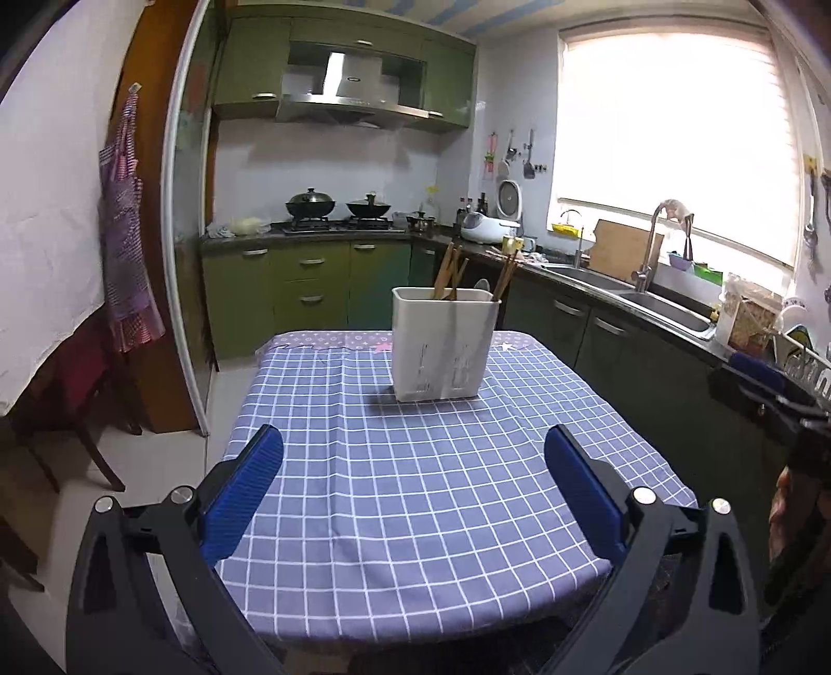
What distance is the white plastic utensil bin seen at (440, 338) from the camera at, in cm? 42.7 cm
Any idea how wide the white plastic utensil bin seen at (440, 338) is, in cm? 13.9 cm
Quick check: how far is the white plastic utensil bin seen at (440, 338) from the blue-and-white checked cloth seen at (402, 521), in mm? 239 mm
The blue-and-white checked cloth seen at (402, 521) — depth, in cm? 27.6 cm
